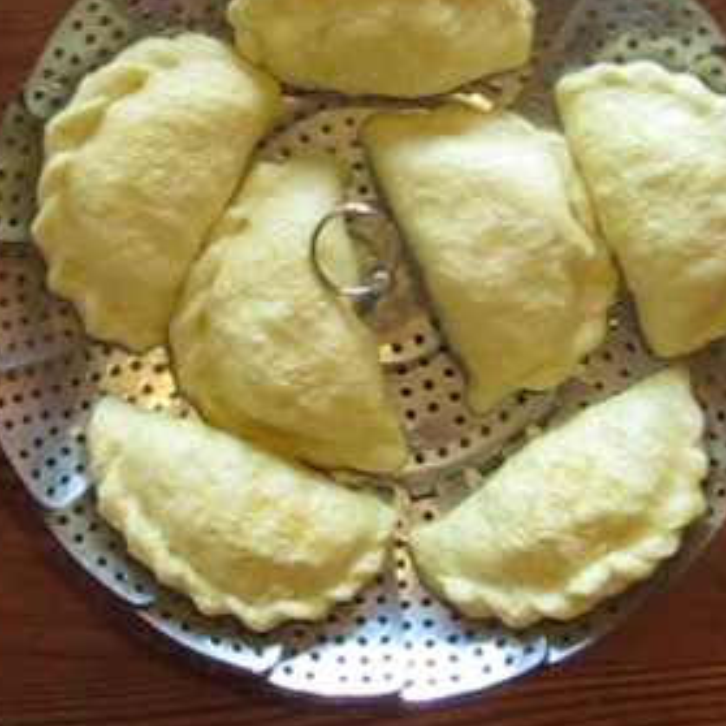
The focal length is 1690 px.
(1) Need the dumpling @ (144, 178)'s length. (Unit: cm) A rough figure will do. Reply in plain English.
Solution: The real-world length of the dumpling @ (144, 178) comes to approximately 9 cm.
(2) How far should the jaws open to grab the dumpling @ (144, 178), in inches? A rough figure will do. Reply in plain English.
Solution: The breadth of the dumpling @ (144, 178) is about 2 in.
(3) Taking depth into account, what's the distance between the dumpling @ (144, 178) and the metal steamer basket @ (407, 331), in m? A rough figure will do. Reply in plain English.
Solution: In the real scene, the dumpling @ (144, 178) and the metal steamer basket @ (407, 331) are separated by 0.09 m, point to point.
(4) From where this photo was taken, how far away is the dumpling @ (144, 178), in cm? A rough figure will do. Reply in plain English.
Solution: The dumpling @ (144, 178) appears at a camera distance of 47 cm.
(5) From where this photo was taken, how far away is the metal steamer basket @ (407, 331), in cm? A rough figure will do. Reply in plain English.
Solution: In camera coordinates, the metal steamer basket @ (407, 331) has a depth of 50 cm.
